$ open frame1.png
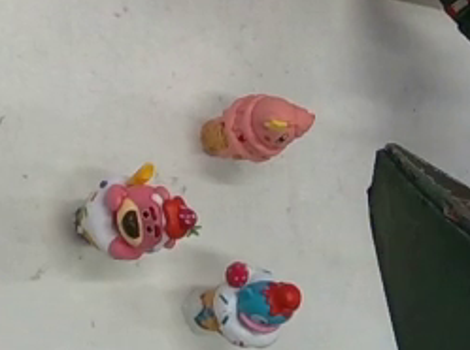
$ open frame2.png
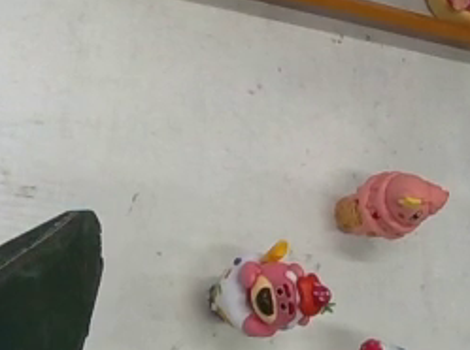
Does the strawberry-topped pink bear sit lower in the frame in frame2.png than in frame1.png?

yes

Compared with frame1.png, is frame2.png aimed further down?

no

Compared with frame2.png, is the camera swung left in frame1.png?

no

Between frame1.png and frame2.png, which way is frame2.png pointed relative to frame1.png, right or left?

left

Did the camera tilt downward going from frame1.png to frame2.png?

no

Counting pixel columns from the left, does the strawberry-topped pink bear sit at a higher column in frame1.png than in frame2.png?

no

